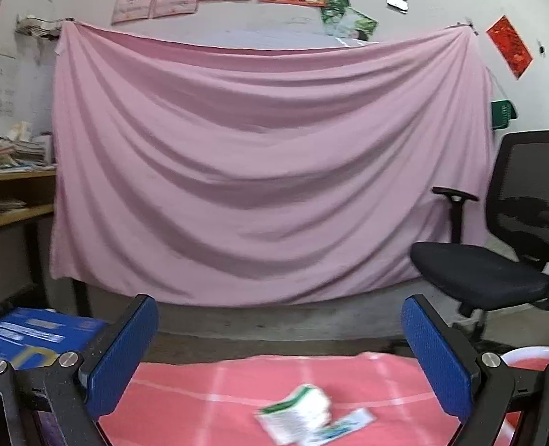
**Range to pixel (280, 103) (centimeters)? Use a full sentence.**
The depth of pixel (280, 103) is 92.9 cm.

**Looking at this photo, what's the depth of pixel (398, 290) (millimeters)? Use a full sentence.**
Measured from the camera, pixel (398, 290) is 1140 mm away.

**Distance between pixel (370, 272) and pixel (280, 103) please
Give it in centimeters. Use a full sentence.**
distance from pixel (370, 272) to pixel (280, 103) is roughly 69.5 cm

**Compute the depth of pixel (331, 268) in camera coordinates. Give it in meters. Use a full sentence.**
The z-distance from the camera to pixel (331, 268) is 1.014 m.

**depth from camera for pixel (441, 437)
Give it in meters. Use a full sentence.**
The depth of pixel (441, 437) is 0.183 m.

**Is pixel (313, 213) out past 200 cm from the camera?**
No

